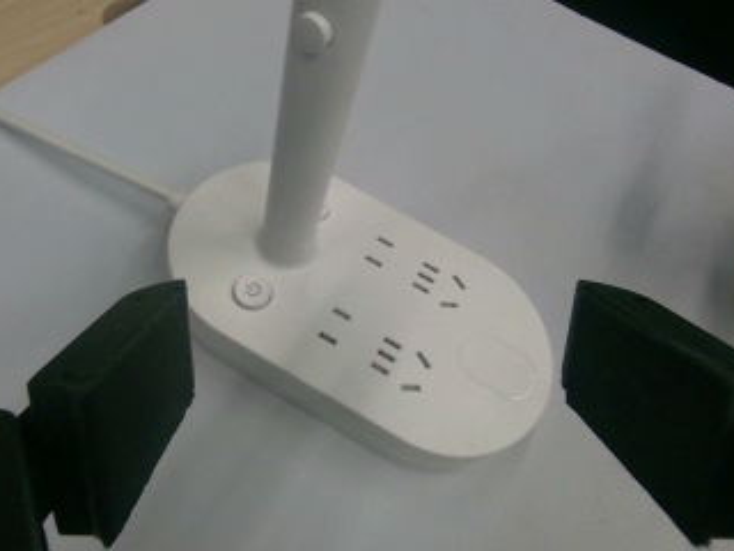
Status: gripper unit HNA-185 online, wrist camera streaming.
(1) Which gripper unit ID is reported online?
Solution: HNA-185
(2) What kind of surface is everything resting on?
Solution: A plain, pale grey-white flat surface.
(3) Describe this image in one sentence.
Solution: A white power strip base with several outlets, a button and an upright post sits on a pale surface between two dark gripper fingers.
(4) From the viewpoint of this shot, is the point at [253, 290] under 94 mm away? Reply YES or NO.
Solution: NO.
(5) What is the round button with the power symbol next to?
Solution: The base of the white upright post.
